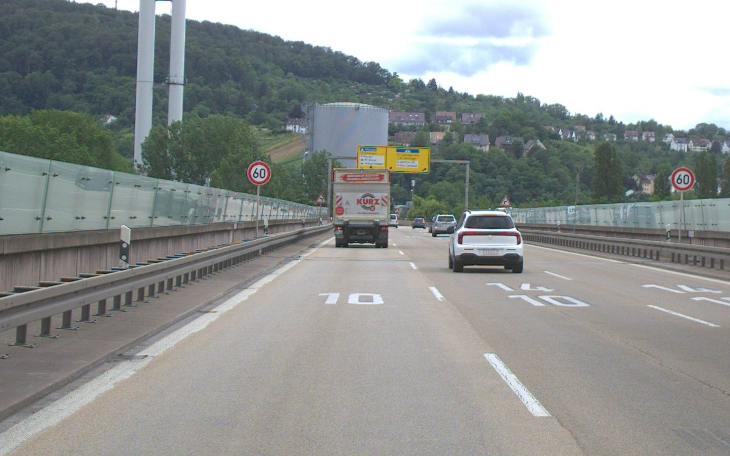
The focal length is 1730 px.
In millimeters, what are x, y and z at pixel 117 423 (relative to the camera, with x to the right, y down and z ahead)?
(-1797, 1414, 12600)

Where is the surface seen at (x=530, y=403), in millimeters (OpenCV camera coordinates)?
(1354, 1434, 14182)

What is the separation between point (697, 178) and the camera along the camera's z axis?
54.4 meters

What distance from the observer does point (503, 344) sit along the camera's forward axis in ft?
67.4

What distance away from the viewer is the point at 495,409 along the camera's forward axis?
1377 cm

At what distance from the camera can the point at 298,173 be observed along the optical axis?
5517 centimetres

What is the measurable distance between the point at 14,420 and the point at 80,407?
123cm

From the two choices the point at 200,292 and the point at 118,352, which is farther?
the point at 200,292

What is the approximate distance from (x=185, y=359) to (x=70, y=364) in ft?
6.62

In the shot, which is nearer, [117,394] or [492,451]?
[492,451]

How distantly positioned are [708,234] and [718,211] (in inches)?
52.1

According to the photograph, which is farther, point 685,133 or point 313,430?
point 685,133

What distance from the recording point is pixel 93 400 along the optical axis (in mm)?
14110

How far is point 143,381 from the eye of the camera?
618 inches

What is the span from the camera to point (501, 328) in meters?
24.0

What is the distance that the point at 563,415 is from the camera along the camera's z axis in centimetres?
1340

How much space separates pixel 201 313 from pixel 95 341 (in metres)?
6.19

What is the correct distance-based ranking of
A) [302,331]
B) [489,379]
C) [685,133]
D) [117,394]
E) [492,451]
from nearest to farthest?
[492,451], [117,394], [489,379], [302,331], [685,133]

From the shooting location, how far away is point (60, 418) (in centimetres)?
1293

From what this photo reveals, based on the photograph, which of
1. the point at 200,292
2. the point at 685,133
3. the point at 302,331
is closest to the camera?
the point at 302,331

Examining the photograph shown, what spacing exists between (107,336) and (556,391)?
6686mm

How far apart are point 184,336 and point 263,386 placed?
6.44 meters

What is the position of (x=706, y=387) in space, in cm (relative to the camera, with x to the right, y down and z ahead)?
(310, 144, 1570)
